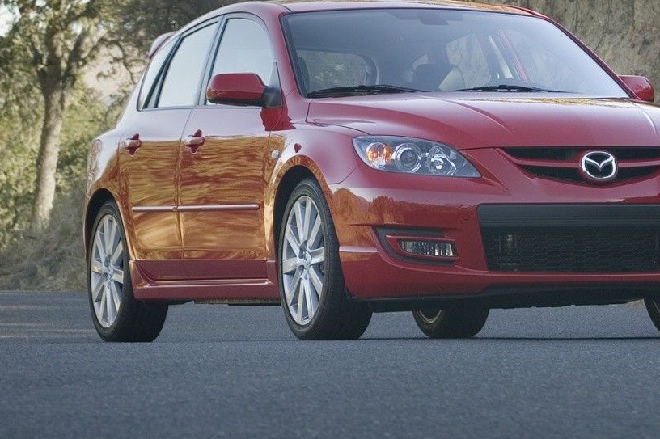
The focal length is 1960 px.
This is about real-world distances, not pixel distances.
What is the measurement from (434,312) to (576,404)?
5.09m

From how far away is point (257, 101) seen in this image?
1031 centimetres

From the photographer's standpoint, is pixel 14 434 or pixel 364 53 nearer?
pixel 14 434

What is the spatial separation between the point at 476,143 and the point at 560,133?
451mm

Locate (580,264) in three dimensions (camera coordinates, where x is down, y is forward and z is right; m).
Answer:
(0.22, 9.45, 1.21)

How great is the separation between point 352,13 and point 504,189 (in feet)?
6.66

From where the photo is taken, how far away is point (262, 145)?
33.9ft

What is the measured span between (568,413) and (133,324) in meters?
5.68

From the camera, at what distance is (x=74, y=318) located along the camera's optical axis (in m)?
16.6

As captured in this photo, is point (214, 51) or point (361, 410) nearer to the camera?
point (361, 410)

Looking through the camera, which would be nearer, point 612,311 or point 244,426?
point 244,426

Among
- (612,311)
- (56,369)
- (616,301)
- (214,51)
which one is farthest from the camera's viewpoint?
(612,311)

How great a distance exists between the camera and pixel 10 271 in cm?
3368

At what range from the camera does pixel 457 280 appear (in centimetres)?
933

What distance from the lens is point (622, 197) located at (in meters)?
9.52

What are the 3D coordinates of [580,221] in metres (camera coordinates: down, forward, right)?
(0.01, 9.38, 1.20)

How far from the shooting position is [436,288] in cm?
933

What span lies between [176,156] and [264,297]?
1.20 meters

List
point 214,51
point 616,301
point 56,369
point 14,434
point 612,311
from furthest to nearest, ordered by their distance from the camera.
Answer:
point 612,311
point 214,51
point 616,301
point 56,369
point 14,434

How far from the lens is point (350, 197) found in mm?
9424

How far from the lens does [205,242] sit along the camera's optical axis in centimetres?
1076

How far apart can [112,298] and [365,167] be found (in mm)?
2980

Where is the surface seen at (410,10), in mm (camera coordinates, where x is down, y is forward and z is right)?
(-1186, 11060, 456)
